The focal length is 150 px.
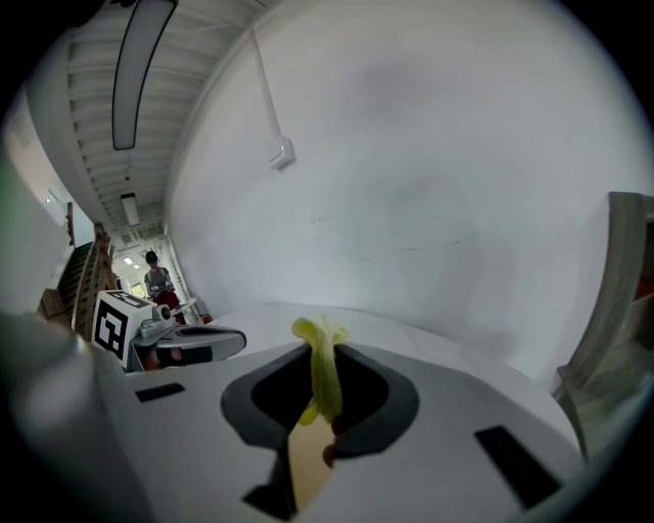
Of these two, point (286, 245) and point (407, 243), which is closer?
point (407, 243)

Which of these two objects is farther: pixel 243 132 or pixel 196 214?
pixel 196 214

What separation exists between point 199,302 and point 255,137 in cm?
247.4

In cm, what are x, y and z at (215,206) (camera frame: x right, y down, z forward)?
(-69.5, -35.8, 80.9)

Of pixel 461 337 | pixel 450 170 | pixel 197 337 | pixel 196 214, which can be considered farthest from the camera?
pixel 196 214

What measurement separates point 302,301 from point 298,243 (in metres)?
0.25

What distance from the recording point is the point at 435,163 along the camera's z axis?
275 millimetres

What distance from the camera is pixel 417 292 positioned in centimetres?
39.0

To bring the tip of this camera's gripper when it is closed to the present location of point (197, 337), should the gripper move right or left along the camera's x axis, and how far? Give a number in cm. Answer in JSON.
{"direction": "left", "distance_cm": 13.7}

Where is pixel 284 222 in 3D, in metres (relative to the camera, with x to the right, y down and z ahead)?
(-0.158, -0.157, 0.554)

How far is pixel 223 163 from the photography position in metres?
0.65

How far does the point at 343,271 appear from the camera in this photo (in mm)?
494

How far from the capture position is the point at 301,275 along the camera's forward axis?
0.60 m

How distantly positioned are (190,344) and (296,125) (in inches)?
23.96

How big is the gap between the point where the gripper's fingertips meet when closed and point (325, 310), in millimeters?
459

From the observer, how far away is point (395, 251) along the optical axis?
39.2cm

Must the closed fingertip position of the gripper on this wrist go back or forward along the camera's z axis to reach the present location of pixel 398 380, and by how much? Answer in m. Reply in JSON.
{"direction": "back", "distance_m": 0.049}

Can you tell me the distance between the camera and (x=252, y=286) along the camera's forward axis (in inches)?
32.68

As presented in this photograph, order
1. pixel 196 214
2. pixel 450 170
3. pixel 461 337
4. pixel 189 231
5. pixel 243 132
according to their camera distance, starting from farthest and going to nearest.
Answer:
pixel 189 231
pixel 196 214
pixel 243 132
pixel 461 337
pixel 450 170

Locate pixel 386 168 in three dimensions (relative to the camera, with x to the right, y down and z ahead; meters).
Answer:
(0.148, -0.239, 0.334)

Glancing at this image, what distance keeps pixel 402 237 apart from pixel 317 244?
266mm

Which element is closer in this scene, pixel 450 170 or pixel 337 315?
pixel 450 170

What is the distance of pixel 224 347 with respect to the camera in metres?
0.14

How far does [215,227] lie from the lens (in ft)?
2.90

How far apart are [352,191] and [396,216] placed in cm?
13.8

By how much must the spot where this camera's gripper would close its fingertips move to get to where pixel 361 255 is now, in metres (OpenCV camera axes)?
(0.107, -0.078, 0.341)

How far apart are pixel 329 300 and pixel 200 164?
4.065 ft
